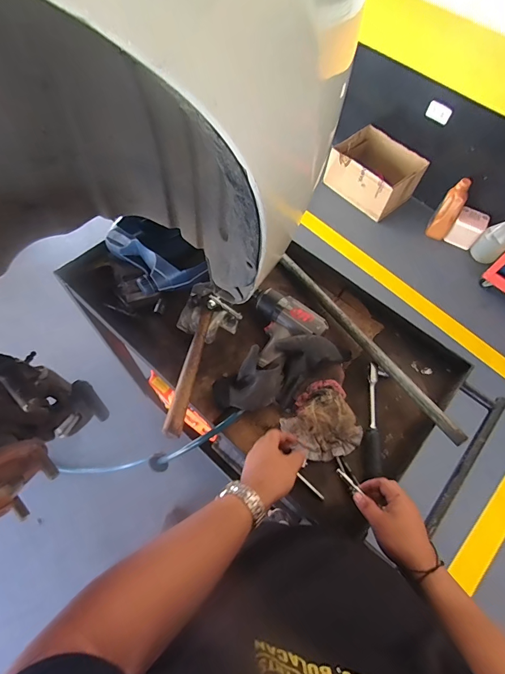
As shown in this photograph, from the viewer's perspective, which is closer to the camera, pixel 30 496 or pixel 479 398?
pixel 479 398

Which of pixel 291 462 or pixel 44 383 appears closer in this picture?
pixel 44 383

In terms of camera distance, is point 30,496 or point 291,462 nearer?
point 291,462

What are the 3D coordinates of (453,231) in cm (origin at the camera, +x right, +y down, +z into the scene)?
(108.5, -56.8, 190.6)

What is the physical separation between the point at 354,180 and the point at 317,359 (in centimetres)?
165.4

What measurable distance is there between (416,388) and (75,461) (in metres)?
1.285

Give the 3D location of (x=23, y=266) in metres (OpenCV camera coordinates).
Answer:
(-1.122, -0.345, 1.727)

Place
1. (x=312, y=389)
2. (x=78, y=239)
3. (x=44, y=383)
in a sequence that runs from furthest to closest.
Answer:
1. (x=78, y=239)
2. (x=312, y=389)
3. (x=44, y=383)

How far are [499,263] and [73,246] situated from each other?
2.093m

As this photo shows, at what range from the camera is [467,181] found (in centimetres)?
181.2

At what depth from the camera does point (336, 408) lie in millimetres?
674

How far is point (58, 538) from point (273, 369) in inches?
46.45

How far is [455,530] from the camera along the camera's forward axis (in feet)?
5.379

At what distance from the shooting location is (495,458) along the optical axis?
1609 mm

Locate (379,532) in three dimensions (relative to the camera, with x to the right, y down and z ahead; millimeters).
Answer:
(173, 265, 479)

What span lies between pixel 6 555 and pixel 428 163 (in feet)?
8.607

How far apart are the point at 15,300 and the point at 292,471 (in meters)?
1.754

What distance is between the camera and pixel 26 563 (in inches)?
48.93

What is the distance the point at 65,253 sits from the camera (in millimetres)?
1776

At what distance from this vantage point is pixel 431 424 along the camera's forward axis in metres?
0.645

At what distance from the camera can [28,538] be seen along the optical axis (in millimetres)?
1265

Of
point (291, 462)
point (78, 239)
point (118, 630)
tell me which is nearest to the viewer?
point (118, 630)

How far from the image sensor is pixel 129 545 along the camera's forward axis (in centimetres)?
132.6
